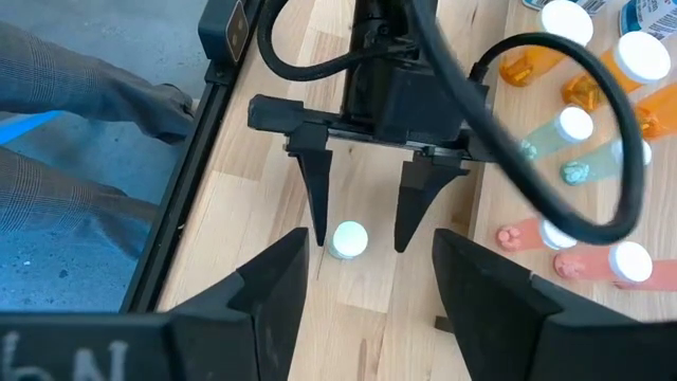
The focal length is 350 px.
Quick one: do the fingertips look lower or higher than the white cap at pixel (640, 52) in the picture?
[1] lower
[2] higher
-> 1
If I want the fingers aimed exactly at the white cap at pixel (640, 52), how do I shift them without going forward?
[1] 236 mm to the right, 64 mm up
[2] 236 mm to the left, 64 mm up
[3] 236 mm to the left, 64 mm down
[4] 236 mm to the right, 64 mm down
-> 1
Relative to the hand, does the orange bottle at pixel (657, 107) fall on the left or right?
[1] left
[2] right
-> 2
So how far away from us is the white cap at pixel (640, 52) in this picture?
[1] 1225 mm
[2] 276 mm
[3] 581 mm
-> 2
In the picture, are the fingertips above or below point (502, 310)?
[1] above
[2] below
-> 1
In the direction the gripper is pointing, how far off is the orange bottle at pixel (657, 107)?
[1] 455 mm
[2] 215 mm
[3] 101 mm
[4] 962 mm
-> 2
